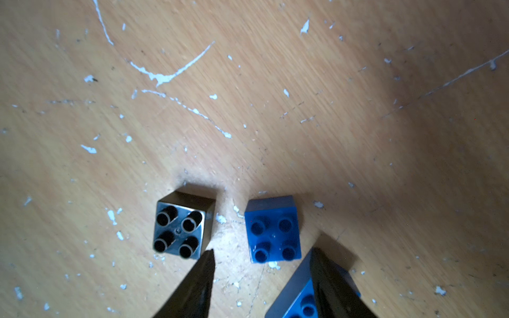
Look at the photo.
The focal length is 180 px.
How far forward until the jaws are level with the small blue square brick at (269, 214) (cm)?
2 centimetres

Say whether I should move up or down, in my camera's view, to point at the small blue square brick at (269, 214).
Up

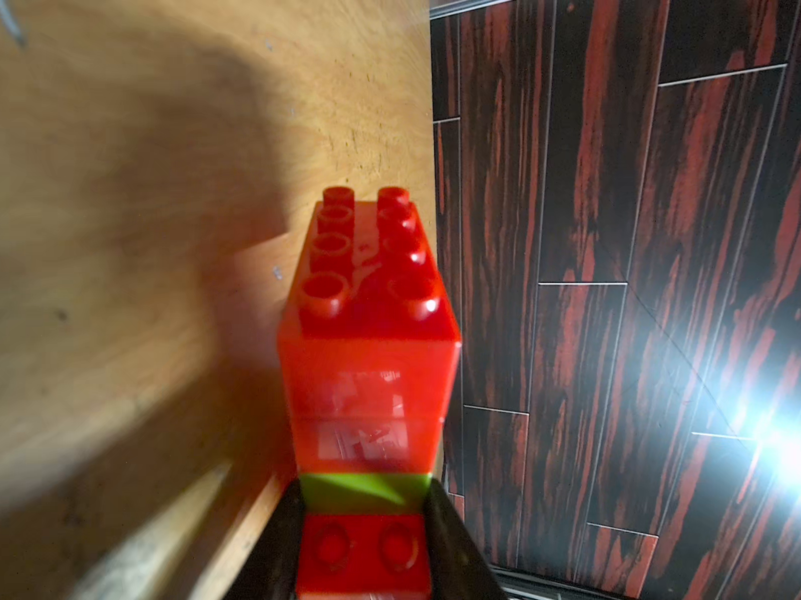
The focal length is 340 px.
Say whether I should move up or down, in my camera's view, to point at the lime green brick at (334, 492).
Up

